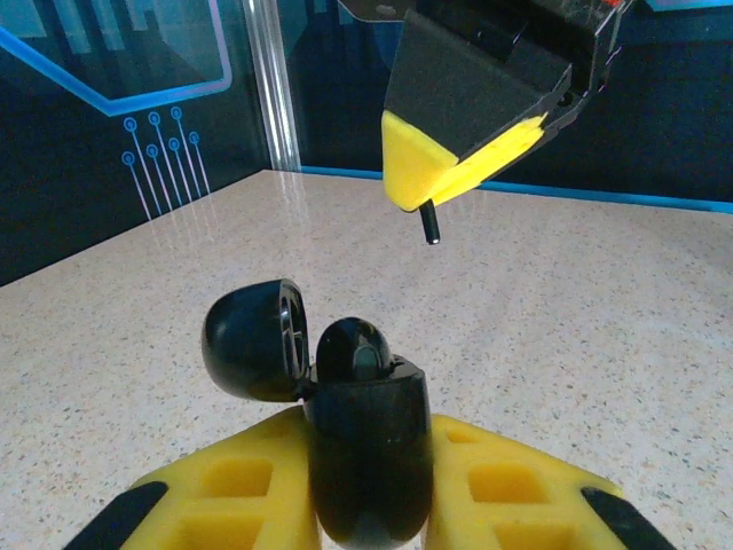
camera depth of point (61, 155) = 20 in
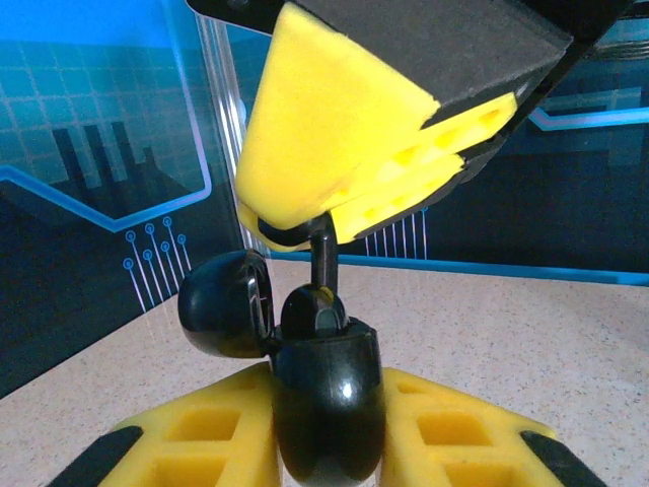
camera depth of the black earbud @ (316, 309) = 3 in
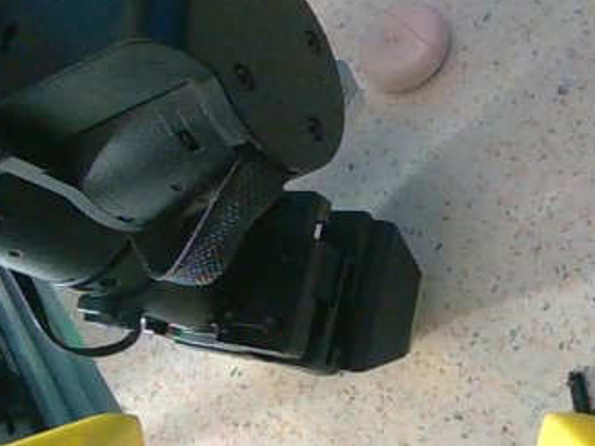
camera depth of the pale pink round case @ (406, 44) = 14 in
